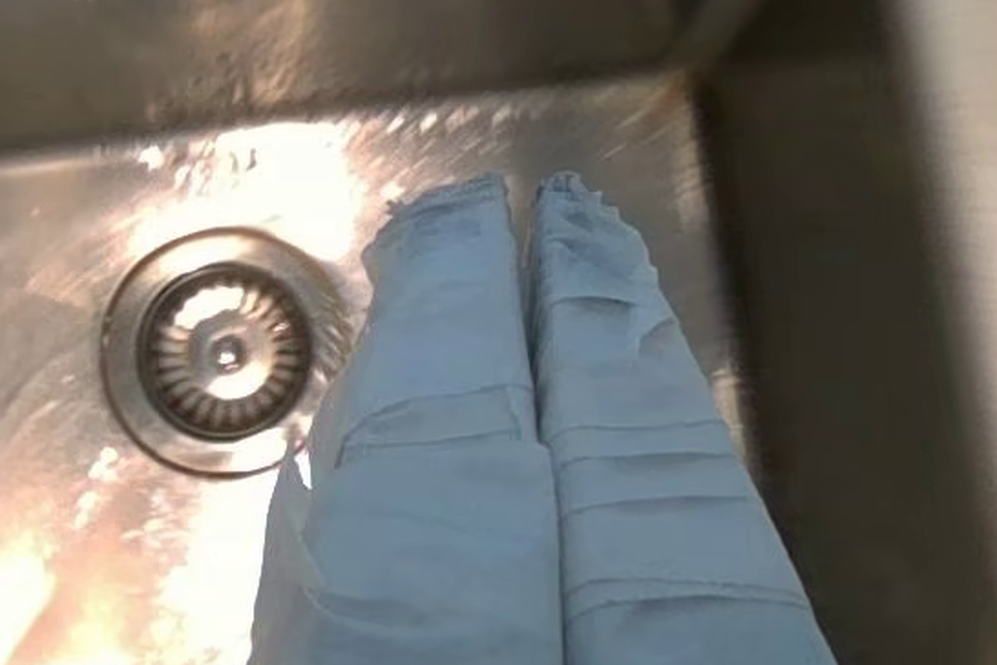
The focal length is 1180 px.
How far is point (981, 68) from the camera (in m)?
0.337
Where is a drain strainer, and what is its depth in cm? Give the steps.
Location: (225, 313)
Opposite edges: (151, 453), (280, 241)
Size in pixels = √((280 − 151)² + (453 − 241)²) = 248 px
Physical size ≈ 11.5 cm
Distance from the camera = focal length × physical size / size in pixels = 1180 × 11.5 / 248 = 54.7 cm
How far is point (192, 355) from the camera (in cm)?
54.8
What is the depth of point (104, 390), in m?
0.548
